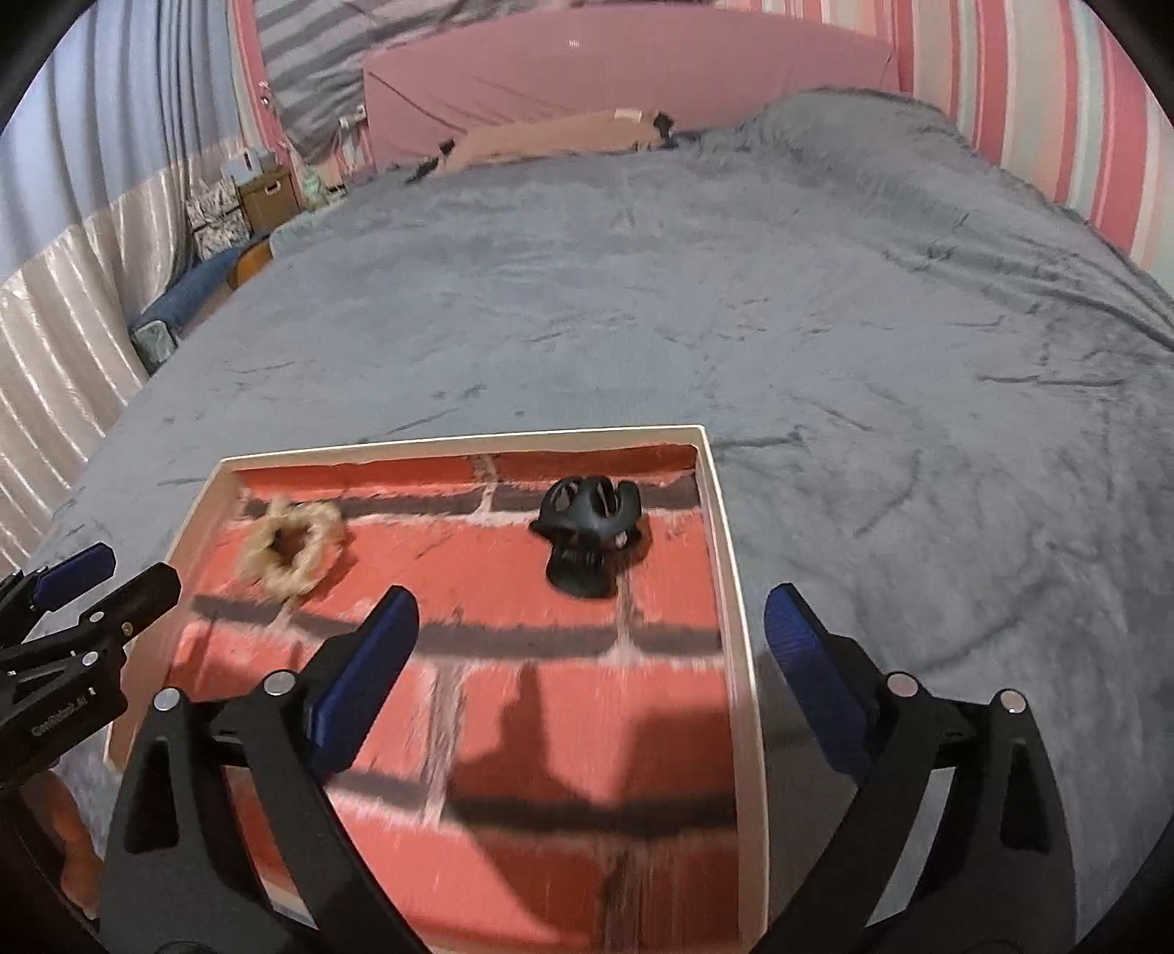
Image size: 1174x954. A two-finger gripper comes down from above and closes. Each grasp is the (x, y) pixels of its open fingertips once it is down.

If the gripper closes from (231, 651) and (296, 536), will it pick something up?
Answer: No

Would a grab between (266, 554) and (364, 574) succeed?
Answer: No

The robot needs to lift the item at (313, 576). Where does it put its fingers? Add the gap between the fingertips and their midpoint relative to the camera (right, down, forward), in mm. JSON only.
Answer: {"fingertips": [[269, 615], [315, 500]], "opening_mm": 82, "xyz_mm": [-175, 52, 225]}

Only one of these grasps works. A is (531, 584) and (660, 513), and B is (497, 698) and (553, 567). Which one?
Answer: A

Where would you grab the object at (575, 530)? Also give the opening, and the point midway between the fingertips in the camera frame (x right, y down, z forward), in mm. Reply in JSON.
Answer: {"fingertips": [[519, 558], [666, 533]], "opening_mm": 70, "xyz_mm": [3, 37, 211]}

